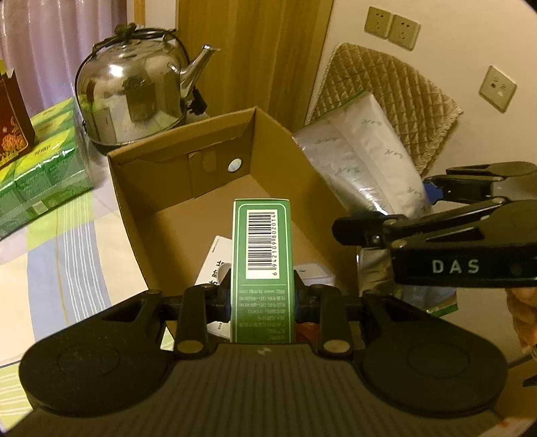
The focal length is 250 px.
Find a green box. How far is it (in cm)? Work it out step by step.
Pixel: (261, 266)
Edge pixels: (231, 271), (293, 271)
Span in pixels = 293 - 231 = 62 px
Real span ≈ 2.9 cm
Distance from the camera = focal length * real span / span in pixels = 250 * 2.9 / 62 = 11.7 cm
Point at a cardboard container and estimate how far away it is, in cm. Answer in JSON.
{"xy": [176, 188], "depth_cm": 33.3}
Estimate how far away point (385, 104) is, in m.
0.55
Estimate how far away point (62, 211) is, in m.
0.32
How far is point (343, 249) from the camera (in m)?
0.29
